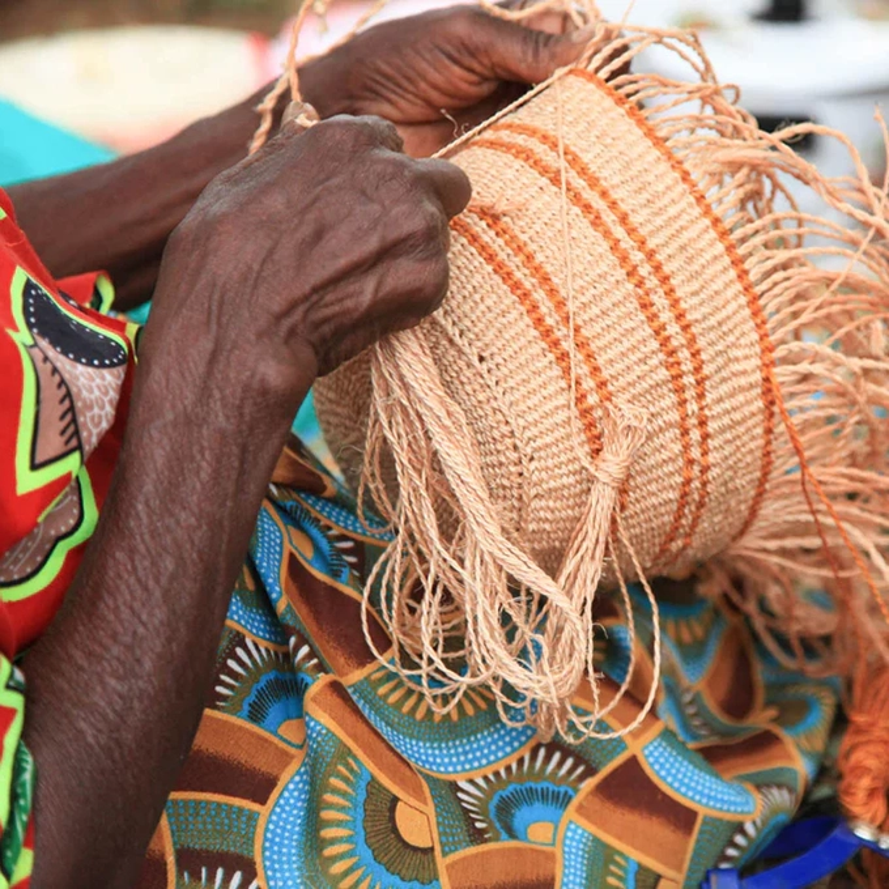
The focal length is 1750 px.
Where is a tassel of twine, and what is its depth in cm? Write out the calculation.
Position in the image: (479, 566)
Edges: (381, 343), (565, 735)
Span in the image = √((565 − 381)² + (735 − 343)²) = 433 px
Actual span ≈ 15.0 cm
Distance from the camera = focal length × actual span ÷ span in the image = 1750 × 15.0 ÷ 433 = 60.6 cm
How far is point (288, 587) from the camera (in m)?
0.646
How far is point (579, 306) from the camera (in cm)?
59.9
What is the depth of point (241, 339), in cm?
55.3
